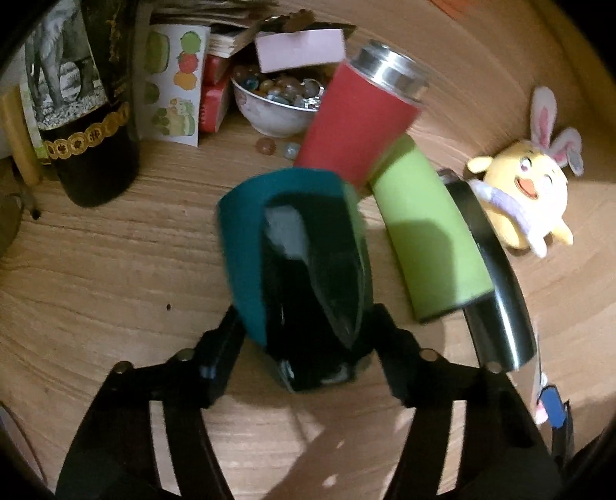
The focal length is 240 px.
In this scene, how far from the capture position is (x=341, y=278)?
0.291 feet

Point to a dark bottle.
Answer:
(89, 115)

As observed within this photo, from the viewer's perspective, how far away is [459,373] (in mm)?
64

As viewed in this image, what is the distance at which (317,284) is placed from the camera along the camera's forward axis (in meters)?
0.085

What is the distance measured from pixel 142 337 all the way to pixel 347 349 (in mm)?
108

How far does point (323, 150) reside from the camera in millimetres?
150

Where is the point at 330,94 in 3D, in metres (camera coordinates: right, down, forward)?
(0.014, -0.096, 0.122)

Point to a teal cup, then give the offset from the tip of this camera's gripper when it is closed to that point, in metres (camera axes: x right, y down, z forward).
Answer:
(293,246), offset (-0.005, -0.036, -0.046)

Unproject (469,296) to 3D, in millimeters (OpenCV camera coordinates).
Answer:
(102, 30, 122)

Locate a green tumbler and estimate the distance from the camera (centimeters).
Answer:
[427, 231], 15.2 centimeters

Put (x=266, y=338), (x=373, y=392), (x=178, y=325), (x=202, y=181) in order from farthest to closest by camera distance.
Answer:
(x=202, y=181)
(x=373, y=392)
(x=178, y=325)
(x=266, y=338)

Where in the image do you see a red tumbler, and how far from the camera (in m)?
(362, 119), 0.121 m

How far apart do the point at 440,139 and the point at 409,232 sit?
0.245 meters

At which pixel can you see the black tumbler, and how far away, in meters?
(497, 277), 0.155 meters

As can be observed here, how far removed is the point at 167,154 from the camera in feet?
0.528

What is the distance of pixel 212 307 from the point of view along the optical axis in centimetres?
12.5

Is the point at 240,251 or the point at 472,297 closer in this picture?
the point at 240,251

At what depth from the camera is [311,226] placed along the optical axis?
0.287 ft

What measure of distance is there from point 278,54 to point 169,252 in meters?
0.171

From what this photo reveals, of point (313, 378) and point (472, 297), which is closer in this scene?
point (313, 378)

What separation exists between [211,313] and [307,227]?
0.079m

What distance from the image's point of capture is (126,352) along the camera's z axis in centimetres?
9.2
